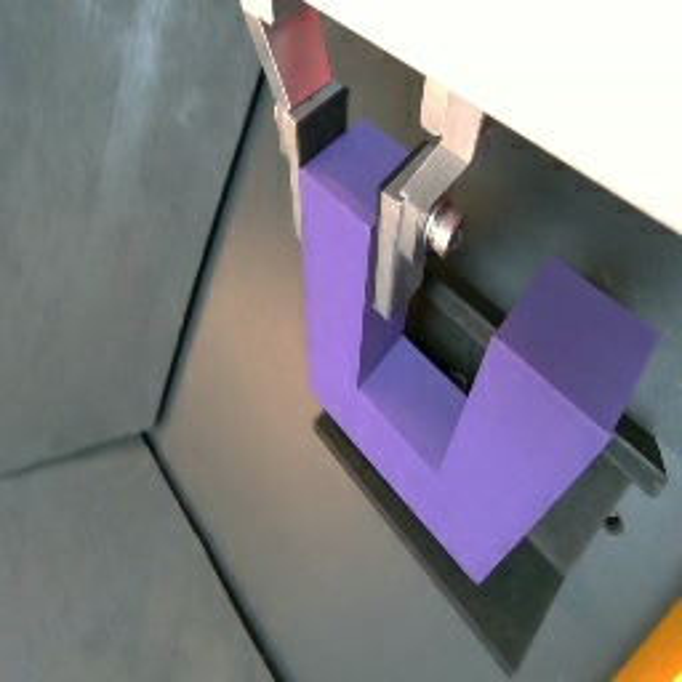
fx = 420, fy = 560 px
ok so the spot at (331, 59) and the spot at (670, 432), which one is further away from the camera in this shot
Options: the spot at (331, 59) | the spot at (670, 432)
the spot at (331, 59)
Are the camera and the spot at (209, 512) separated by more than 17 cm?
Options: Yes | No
Yes
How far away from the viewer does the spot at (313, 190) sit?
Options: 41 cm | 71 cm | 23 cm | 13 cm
13 cm
